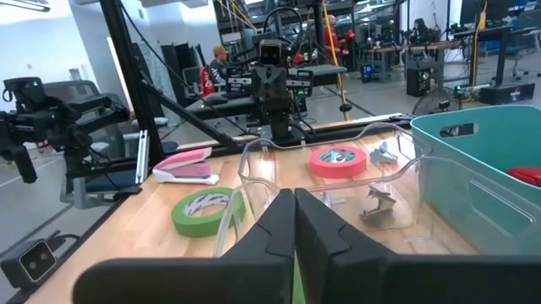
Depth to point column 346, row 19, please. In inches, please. approximately 188.2 in
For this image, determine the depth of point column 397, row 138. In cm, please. approximately 68.7 cm
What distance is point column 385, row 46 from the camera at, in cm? approximately 479.0 cm
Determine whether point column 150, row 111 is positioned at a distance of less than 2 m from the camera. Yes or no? yes
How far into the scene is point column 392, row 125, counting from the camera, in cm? approximately 75.3 cm
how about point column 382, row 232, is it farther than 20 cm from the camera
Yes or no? yes
